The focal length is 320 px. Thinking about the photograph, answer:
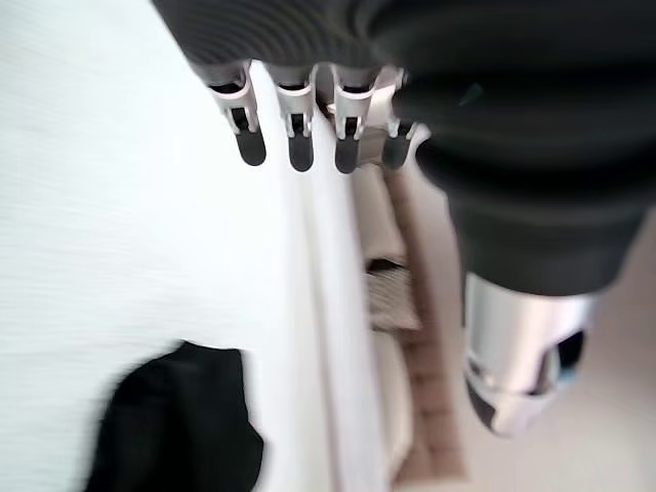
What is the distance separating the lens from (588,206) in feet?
0.208

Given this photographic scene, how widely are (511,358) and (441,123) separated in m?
0.099

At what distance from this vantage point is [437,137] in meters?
0.073

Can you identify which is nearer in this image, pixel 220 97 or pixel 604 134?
pixel 604 134

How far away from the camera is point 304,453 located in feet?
2.464

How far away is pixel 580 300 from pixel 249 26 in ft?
0.338

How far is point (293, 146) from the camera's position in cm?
15.6

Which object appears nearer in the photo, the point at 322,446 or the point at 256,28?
the point at 256,28

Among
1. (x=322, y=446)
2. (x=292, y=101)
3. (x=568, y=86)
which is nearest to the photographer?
(x=568, y=86)

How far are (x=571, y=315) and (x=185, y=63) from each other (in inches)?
27.10

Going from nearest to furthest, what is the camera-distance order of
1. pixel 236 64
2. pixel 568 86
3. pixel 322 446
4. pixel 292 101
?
pixel 568 86, pixel 236 64, pixel 292 101, pixel 322 446

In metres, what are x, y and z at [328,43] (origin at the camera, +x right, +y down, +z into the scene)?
(-0.001, -0.045, 0.065)

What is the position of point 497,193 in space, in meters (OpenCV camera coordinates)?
(0.035, -0.015, 0.070)

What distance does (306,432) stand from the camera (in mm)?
778

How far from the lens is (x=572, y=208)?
2.52 inches

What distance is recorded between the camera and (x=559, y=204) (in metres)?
0.064

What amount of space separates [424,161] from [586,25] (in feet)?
0.130

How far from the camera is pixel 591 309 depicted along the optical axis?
0.318 feet

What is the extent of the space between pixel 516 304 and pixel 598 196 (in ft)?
0.158

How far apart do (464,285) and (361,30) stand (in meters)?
0.088

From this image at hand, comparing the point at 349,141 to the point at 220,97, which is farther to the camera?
the point at 349,141

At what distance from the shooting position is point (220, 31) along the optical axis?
0.216 feet

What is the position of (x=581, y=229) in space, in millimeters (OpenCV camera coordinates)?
(52, -7, 67)
